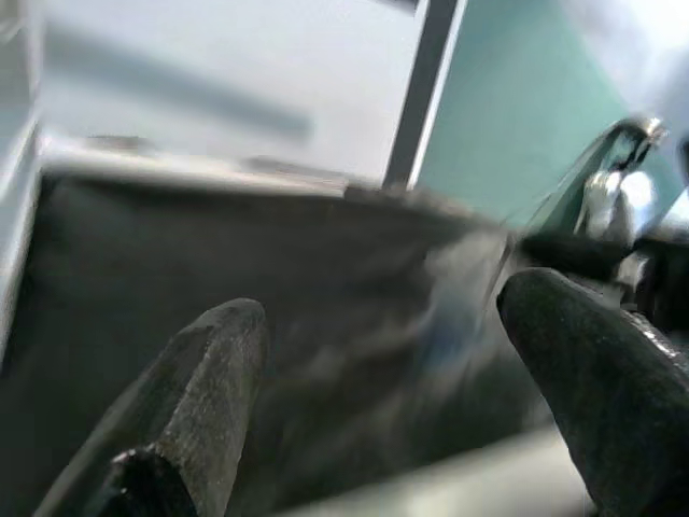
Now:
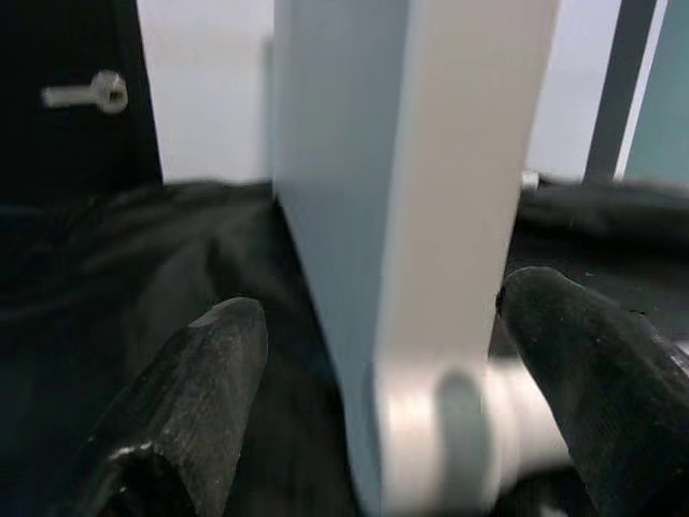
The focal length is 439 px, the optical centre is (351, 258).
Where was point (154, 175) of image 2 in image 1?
out of view
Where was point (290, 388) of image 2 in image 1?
out of view
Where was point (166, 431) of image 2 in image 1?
on the gripper
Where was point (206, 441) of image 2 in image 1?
on the gripper
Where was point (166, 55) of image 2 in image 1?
out of view
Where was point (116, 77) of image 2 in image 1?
out of view
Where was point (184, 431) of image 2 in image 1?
on the gripper
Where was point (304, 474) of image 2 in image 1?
out of view
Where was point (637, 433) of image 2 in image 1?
on the gripper
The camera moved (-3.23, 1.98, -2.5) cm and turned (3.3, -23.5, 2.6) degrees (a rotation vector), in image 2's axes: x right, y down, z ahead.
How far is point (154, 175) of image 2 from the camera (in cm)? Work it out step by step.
Match in image 1: out of view, so can't triangulate
Estimated depth ≈ 66.4 cm
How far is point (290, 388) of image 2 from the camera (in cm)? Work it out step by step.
Match in image 1: out of view, so can't triangulate
Estimated depth ≈ 18.9 cm
